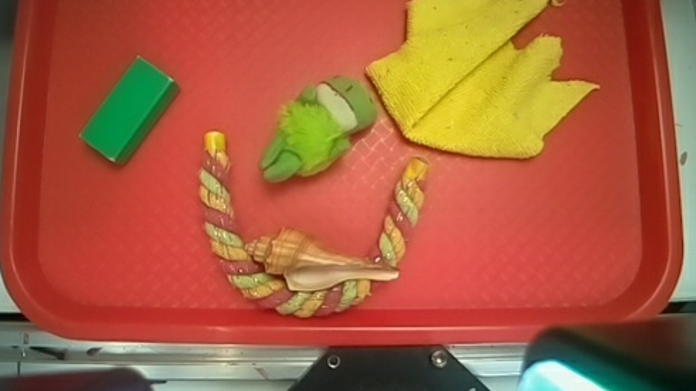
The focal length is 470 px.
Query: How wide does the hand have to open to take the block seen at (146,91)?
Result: A grasp on the block seen at (146,91) requires a jaw opening of about 3 centimeters.
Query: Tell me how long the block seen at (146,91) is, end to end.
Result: Tip to tip, the block seen at (146,91) measures about 6 centimeters.
